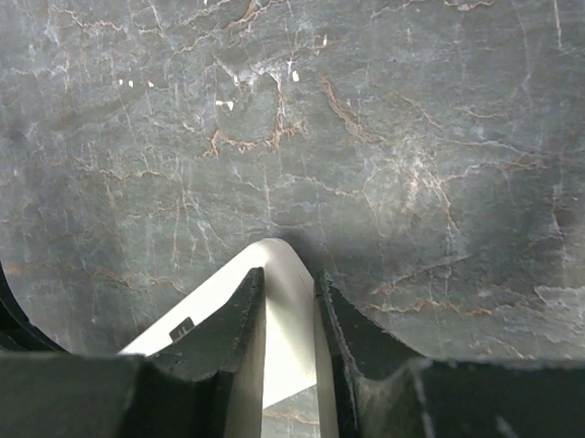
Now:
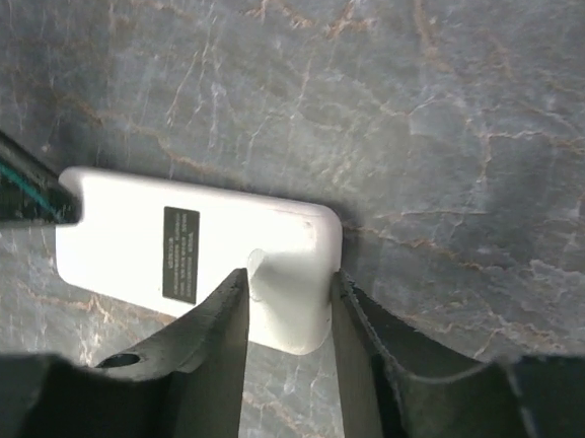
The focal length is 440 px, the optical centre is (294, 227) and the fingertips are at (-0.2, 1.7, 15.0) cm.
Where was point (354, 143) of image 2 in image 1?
[326, 232]
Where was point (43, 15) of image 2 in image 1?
[64, 213]
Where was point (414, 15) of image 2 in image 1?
[331, 105]
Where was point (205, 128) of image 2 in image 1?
[204, 261]
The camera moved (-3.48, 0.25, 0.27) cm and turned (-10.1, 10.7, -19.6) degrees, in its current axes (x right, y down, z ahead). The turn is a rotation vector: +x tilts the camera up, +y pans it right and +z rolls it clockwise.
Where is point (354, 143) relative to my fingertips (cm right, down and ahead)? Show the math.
Same point in image 1: (326, 232)
Lens distortion: small
With the camera's turn undone = (326, 232) rotated by (10.1, -10.7, 19.6) degrees = (255, 151)
Shift in x = 255 − 354 = -99 px
Pixels from centre = 255 − 294 = -39 px
Depth = (focal length × move right − pixels from centre × move ahead) / shift = (440 × (-3.48) − (-39) × 0.27) / (-99) = (-1531.2 − (-10.53)) / (-99) = -1520.67 / (-99) = 15.4 cm
Right of the camera = (x − centre x) × depth / focal length = (354 − 294) × 15.4 / 440 = 2.1 cm
Down from the camera = (y − centre y) × depth / focal length = (143 − 227) × 15.4 / 440 = -2.9 cm
From the fingertips = (right, down, depth) − fingertips = (2.1, -2.9, 15.4) − (-0.2, 1.7, 15.0) = (2.3, -4.6, 0.4) cm
Would closing now pinch that exact spot? no
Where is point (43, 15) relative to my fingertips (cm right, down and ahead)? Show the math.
Same point in image 1: (64, 213)
Lens distortion: small
With the camera's turn undone = (64, 213) rotated by (10.1, -10.7, 19.6) degrees = (-28, 22)
Shift in x = -28 − 43 = -71 px
Pixels from centre = -28 − 294 = -322 px
Depth = (focal length × move right − pixels from centre × move ahead) / shift = (440 × (-3.48) − (-322) × 0.27) / (-71) = (-1531.2 − (-86.94)) / (-71) = -1444.26 / (-71) = 20.3 cm
Right of the camera ≈ -11.8 cm
Down from the camera ≈ -9.9 cm
From the fingertips = (right, down, depth) − fingertips = (-11.8, -9.9, 20.3) − (-0.2, 1.7, 15.0) = (-11.6, -11.6, 5.3) cm
Would closing now pinch that exact spot? no
